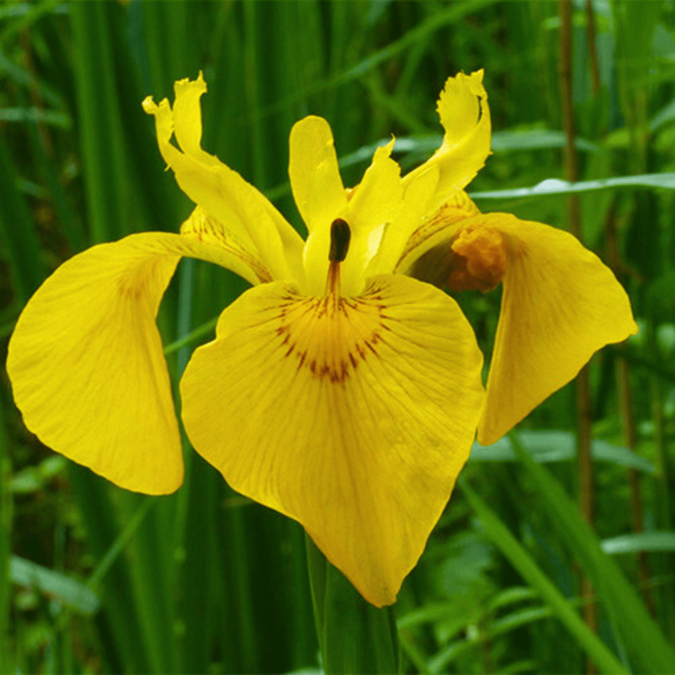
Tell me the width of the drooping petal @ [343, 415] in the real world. 1.5 in
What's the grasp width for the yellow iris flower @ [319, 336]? 3.4 in
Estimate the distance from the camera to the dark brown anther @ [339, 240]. 8.6 in
